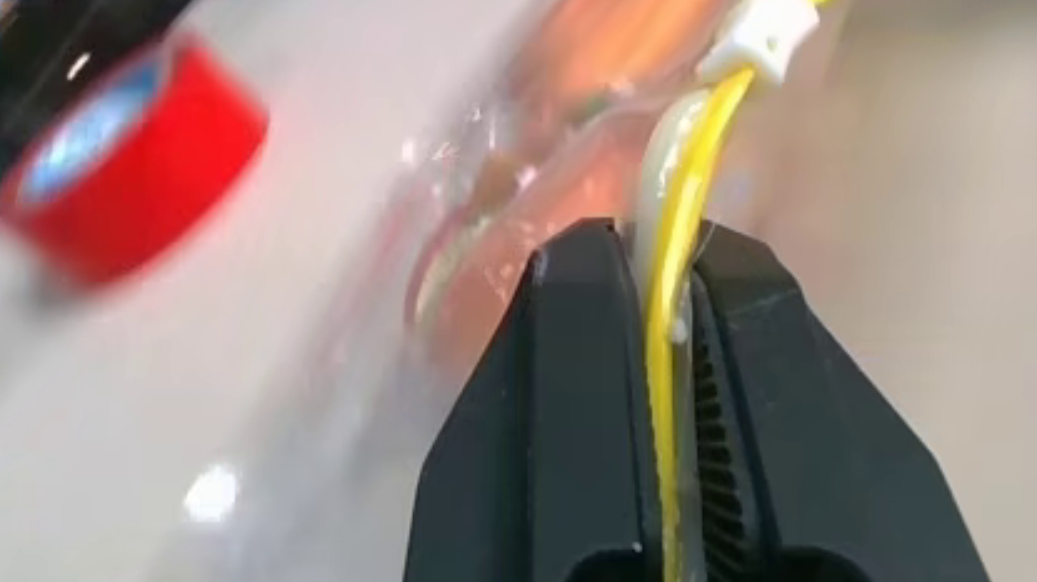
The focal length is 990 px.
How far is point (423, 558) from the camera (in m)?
0.061
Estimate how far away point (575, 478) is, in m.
0.062
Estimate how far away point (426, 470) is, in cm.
6.7
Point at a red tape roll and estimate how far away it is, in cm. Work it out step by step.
Location: (146, 156)
Edges: (42, 256), (225, 72)
Span in the image = sqrt((225 - 42)^2 + (256 - 72)^2) = 260 px
Physical span: about 10.0 cm
Distance = focal length * physical span / span in the image = 990 * 10.0 / 260 = 38.1 cm
